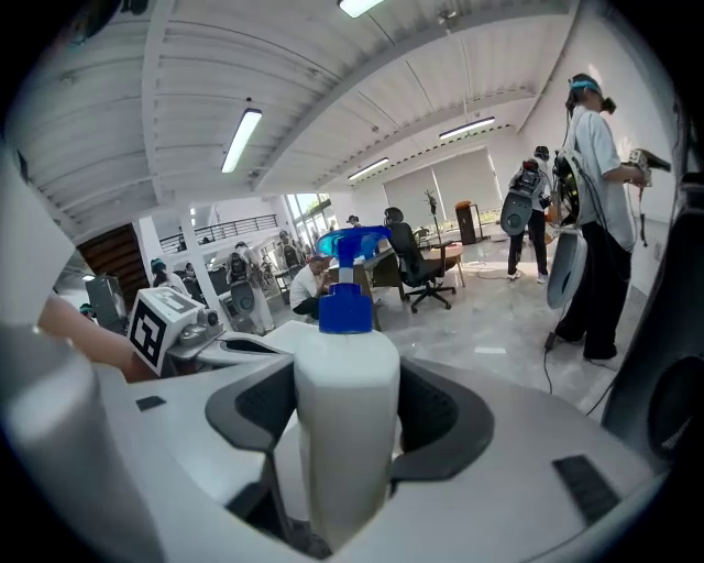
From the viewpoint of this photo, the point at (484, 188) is 3.629 metres away.
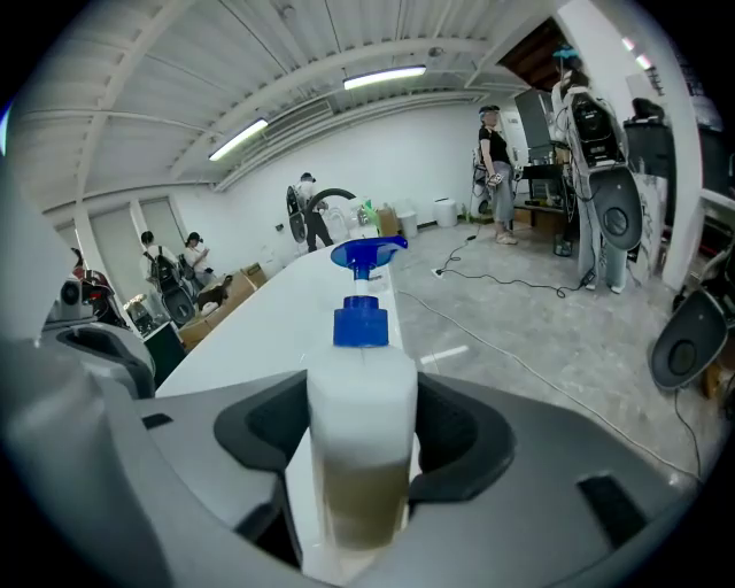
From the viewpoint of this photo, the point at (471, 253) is 1.843 metres away.
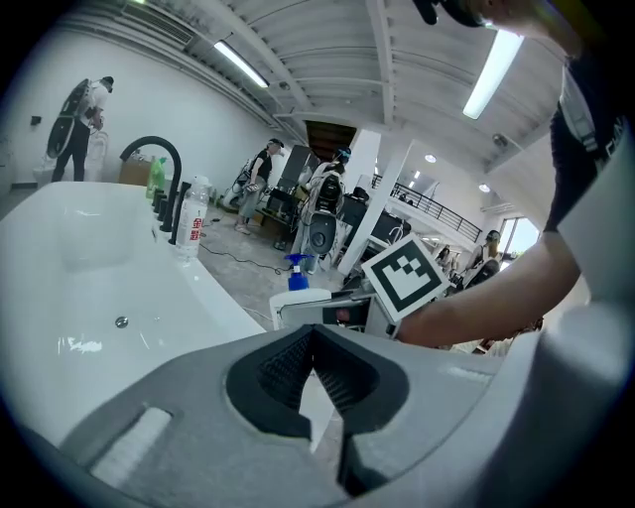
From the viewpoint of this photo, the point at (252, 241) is 2.241 metres away.
